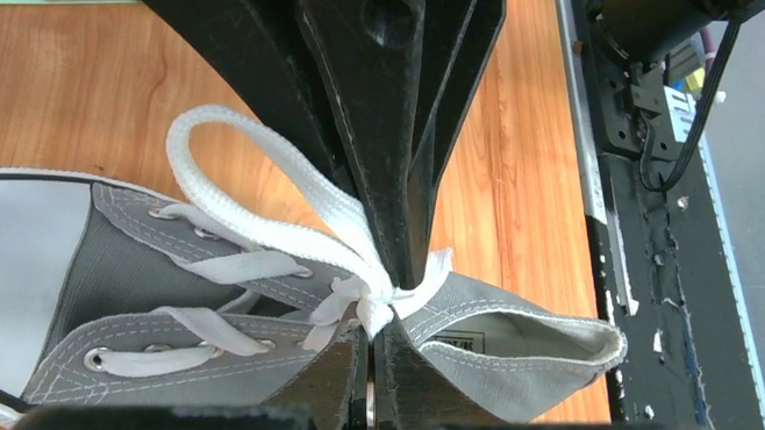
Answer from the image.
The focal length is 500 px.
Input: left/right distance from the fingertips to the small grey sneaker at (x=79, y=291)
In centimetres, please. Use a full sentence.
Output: Taken left-right from the claw, the small grey sneaker at (x=79, y=291) is located 9.0 centimetres to the left.
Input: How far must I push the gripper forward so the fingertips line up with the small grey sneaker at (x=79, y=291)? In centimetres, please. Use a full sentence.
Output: Along where the gripper points, the separation between its tips and the small grey sneaker at (x=79, y=291) is 0.6 centimetres.
